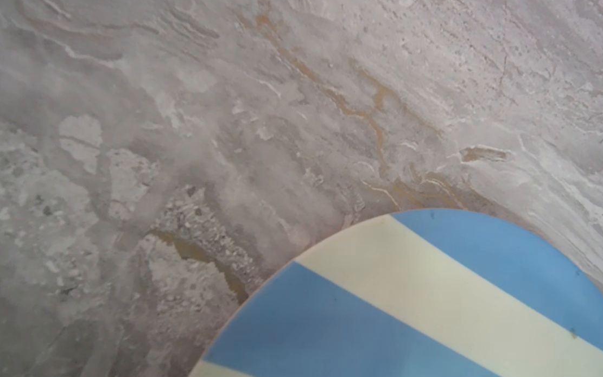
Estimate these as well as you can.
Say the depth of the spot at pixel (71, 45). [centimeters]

12.8

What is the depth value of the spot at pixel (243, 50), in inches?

5.5

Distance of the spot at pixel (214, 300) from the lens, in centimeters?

12.1

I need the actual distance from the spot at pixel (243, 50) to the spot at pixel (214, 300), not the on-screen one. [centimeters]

8.2

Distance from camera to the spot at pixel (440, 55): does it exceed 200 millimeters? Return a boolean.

false

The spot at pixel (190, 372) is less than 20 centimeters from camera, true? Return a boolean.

true

